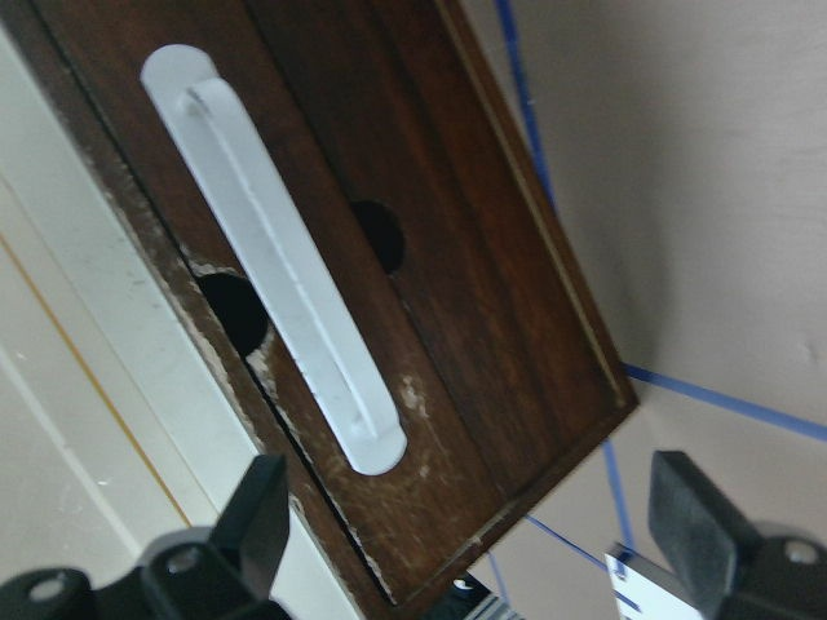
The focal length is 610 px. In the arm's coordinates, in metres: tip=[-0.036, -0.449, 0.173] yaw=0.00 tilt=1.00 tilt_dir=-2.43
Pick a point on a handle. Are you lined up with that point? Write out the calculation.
Handle: pixel (211, 128)
Spot straight below the gripper: (805, 192)
Gap right in the picture ≈ -0.157 m
Gap up in the picture ≈ 0.027 m
Picture right, in the arm's axes = (cos(yaw), sin(yaw)) = (cos(0.00), sin(0.00)) = (1.000, 0.000)
Picture up, in the arm's axes = (-sin(yaw), cos(yaw)) = (0.000, 1.000)
Move = gap right · picture right + gap up · picture up = -0.157 · (1.000, 0.000) + 0.027 · (0.000, 1.000) = (-0.157, 0.027) m
Goal = tip + move = (-0.036, -0.449) + (-0.157, 0.027) = (-0.193, -0.422) m
Length of the move = √((-0.157)² + 0.027²) = 0.159 m
Lined up (within 0.02 m)? 0.159 ≥ 0.02, so no
